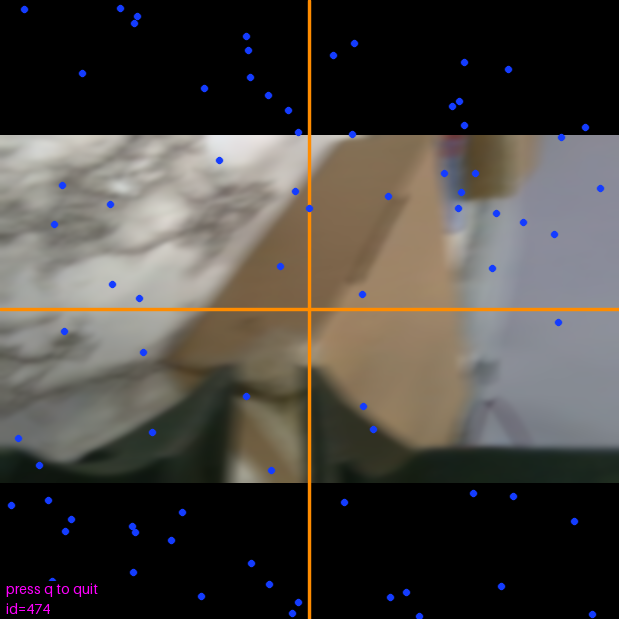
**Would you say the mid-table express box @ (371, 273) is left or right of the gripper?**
Right for the mid-table express box @ (371, 273).

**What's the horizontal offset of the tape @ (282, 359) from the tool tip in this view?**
Roughly 0.5 cm to the right.

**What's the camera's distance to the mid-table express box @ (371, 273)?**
The depth is 18.5 cm.

